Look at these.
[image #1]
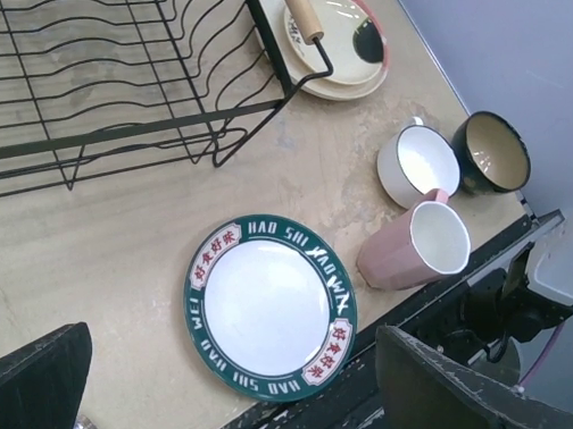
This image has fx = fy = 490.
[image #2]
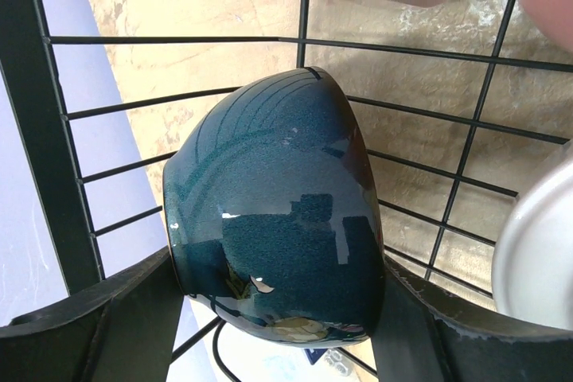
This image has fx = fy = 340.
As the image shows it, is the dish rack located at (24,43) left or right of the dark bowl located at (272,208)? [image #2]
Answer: Left
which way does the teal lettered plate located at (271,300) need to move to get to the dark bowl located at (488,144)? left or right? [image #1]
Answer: Right
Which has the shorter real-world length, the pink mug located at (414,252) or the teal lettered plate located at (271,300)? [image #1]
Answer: The pink mug
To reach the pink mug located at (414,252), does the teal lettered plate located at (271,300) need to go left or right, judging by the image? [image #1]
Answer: Right
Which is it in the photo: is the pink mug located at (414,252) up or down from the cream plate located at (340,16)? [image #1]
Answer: Down
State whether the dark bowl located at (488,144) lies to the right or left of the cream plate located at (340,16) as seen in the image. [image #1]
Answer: Right
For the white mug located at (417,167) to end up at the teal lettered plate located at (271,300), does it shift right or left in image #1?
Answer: Left
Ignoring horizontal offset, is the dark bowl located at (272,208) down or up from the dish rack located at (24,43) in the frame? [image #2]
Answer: Down
